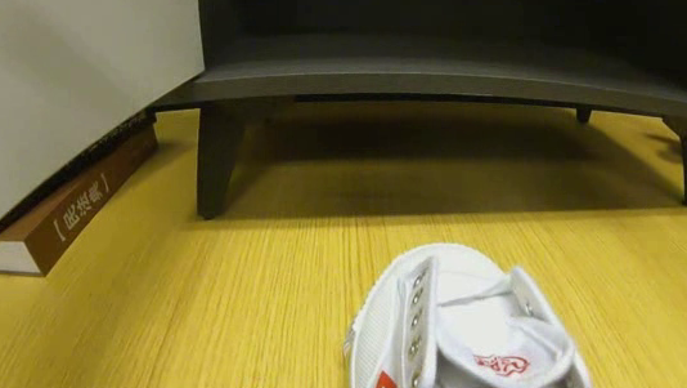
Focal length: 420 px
### Is it the case that the point at (283,0) lies farther from the camera than the point at (115,311)? Reply YES or NO.
YES.

### Calculate the distance from the point at (322,213) to the point at (115,311). Report lengths in centimeters.
17.6 cm or so.

### For the point at (652,98) and the point at (488,145), whose distance to the camera is larger?
The point at (488,145) is further away.

### How far is the point at (462,206) located from the point at (486,142) (centimeters)?
Around 15.4 cm, point to point.

